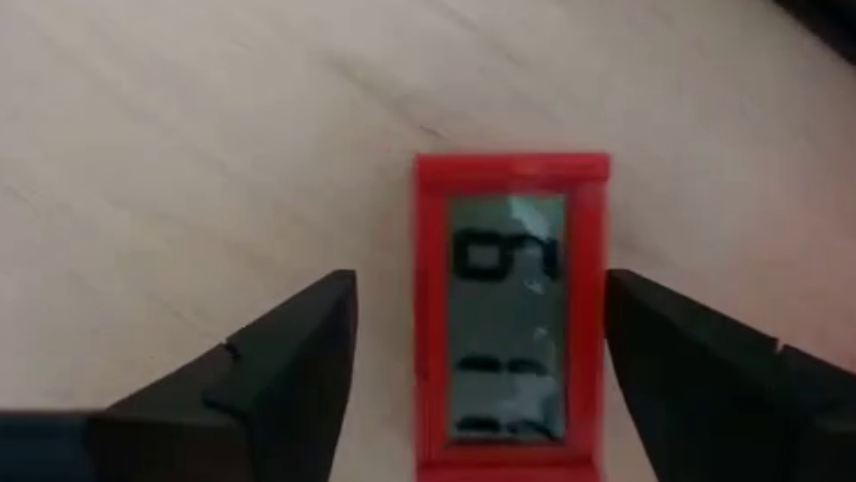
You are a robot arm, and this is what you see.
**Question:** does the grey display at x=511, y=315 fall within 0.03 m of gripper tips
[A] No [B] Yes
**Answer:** [B]

